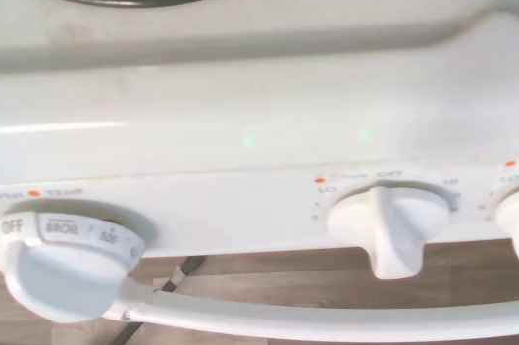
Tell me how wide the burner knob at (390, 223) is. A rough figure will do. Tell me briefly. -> Around 43 millimetres across.
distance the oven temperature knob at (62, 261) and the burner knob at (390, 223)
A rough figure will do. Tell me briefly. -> Close to 124 millimetres.
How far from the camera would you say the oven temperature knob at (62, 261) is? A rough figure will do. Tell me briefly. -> About 223 millimetres from the camera.
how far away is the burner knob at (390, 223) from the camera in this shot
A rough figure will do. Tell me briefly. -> 218 millimetres from the camera.
